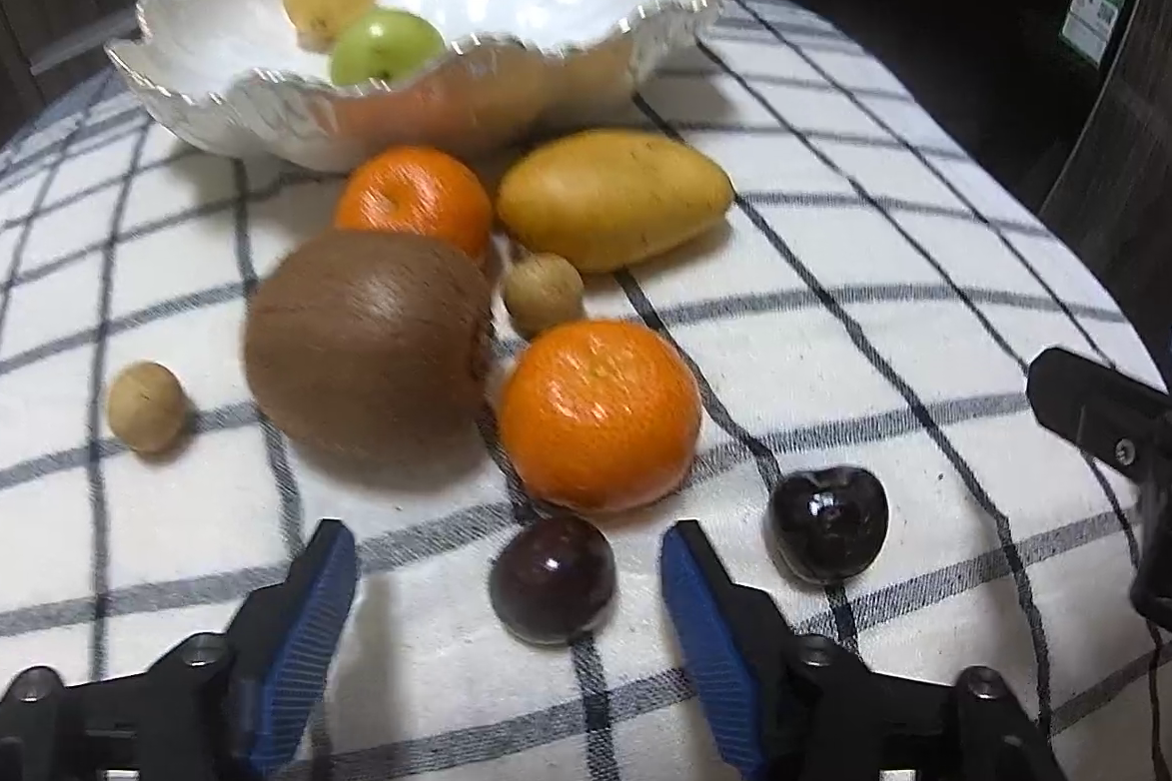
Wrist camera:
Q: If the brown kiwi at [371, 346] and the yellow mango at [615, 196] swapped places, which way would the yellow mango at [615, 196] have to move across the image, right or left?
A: left
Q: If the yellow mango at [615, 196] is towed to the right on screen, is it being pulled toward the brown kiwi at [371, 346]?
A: no
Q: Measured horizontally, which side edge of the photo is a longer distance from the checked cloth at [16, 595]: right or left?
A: right
